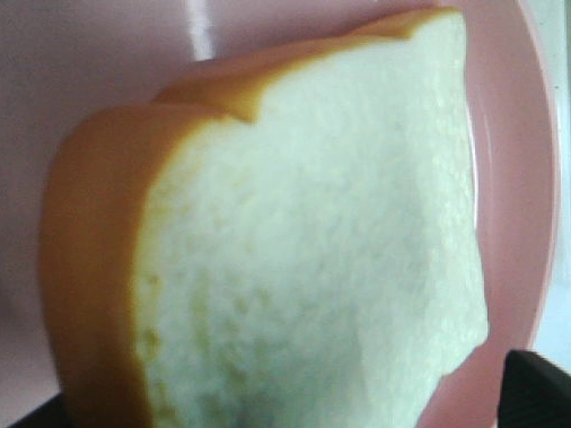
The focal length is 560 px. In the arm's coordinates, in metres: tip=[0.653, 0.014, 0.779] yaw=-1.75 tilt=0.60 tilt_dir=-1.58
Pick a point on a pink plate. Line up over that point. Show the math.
Pink plate: at (45, 62)
Where the gripper would land: (230, 324)
Offset right in the image ~ -0.040 m
Offset up in the image ~ 0.067 m
Image right, in the arm's axes = (cos(yaw), sin(yaw)) = (cos(-1.75), sin(-1.75)) = (-0.178, -0.984)
Image up, in the arm's axes = (-sin(yaw), cos(yaw)) = (0.984, -0.178)
Move = offset right * image right + offset up * image up = -0.040 * (-0.178, -0.984) + 0.067 * (0.984, -0.178) = (0.073, 0.027) m
Target = tip + move = (0.653, 0.014) + (0.073, 0.027) = (0.726, 0.041) m
Length of the move = sqrt(0.073**2 + 0.027**2) = 0.078 m
Lined up already (within 0.02 m)? 0.078 >= 0.02, so no
